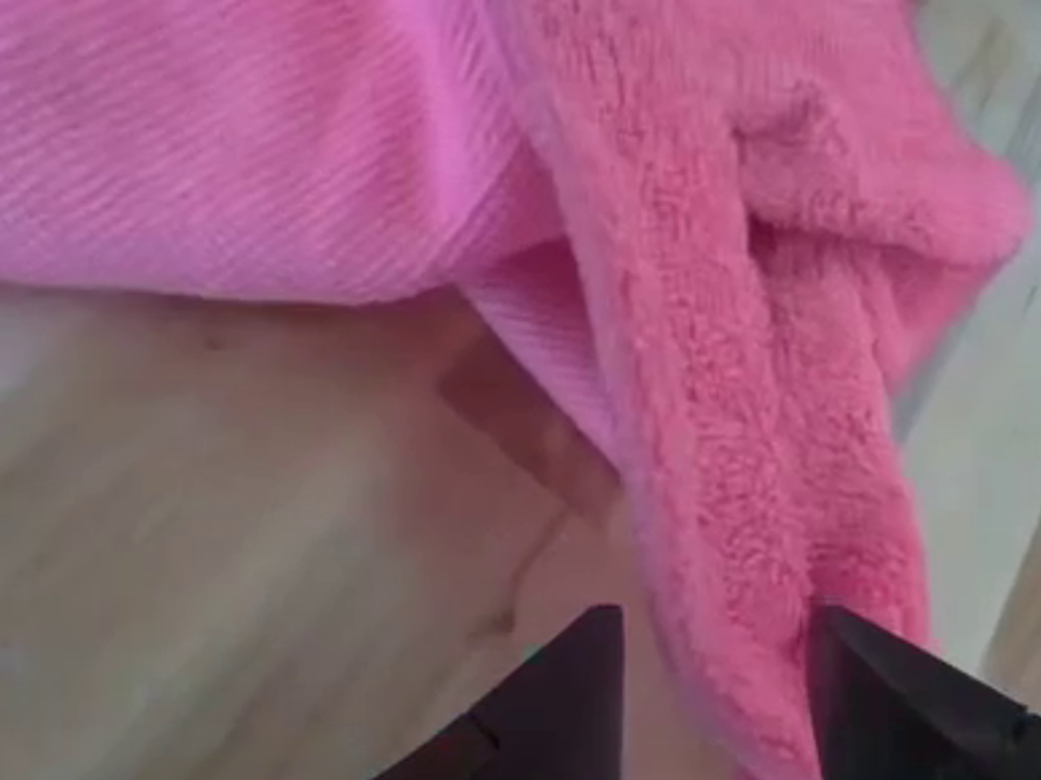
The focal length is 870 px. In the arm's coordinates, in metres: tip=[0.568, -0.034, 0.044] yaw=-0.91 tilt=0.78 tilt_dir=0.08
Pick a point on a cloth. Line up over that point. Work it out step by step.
Cloth: pixel (779, 537)
Going straight down, the gripper lands at: (673, 642)
Gap right in the image: about 0.021 m
Gap up in the image: about 0.018 m
Image right, in the arm's axes = (cos(yaw), sin(yaw)) = (cos(-0.91), sin(-0.91)) = (0.614, -0.790)
Image up, in the arm's axes = (-sin(yaw), cos(yaw)) = (0.790, 0.614)
Move = gap right * image right + gap up * image up = 0.021 * (0.614, -0.790) + 0.018 * (0.790, 0.614) = (0.027, -0.006) m
Goal = tip + move = (0.568, -0.034) + (0.027, -0.006) = (0.595, -0.040) m
Length of the move = sqrt(0.027^2 + (-0.006)^2) = 0.028 m
Lined up already (within 0.02 m)? 0.028 >= 0.02, so no
